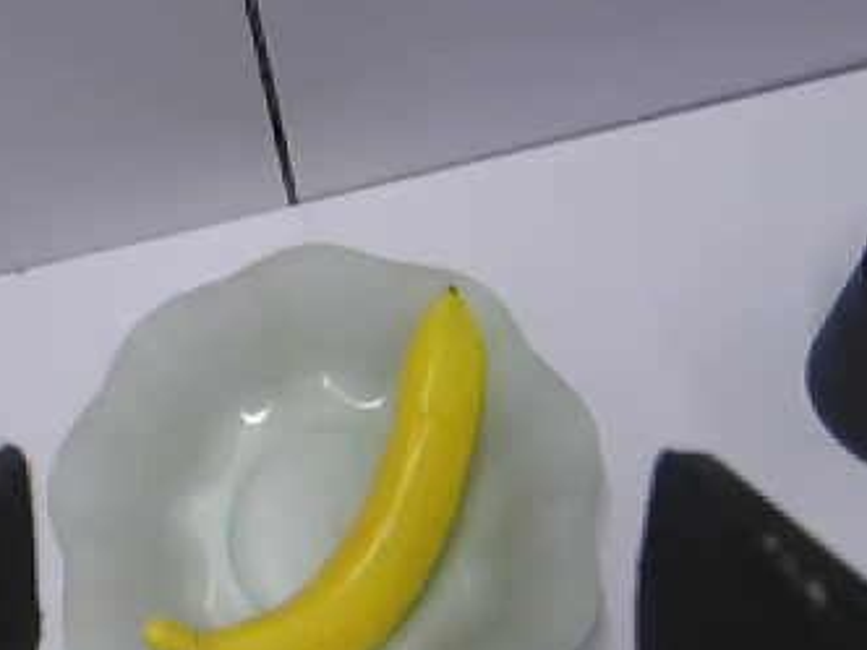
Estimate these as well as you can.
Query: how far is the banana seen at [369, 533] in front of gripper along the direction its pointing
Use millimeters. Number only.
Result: 330
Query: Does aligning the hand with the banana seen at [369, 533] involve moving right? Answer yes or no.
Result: Yes.
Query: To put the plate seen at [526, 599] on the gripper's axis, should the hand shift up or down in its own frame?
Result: down
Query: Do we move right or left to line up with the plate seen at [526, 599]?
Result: right
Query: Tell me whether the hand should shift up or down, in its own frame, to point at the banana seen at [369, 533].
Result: down
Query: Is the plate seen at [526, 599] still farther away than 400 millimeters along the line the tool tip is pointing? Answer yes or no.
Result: No.
